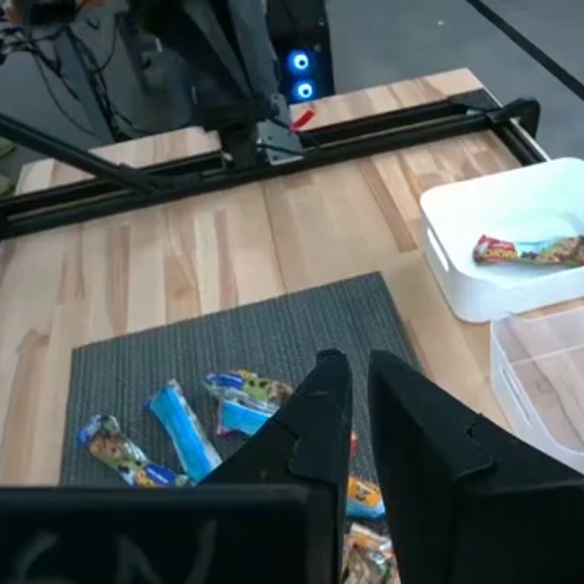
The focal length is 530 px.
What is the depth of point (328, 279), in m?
0.612
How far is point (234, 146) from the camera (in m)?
0.718
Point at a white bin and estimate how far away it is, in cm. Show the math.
Pixel: (532, 203)
Edge pixels: (520, 169), (550, 304)
Span in the image = sqrt((550 - 520)^2 + (304 - 169)^2) = 138 px
True span ≈ 15.4 cm
Distance from the camera = focal length * true span / span in the image = 530 * 15.4 / 138 = 59.1 cm
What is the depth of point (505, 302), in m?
0.524
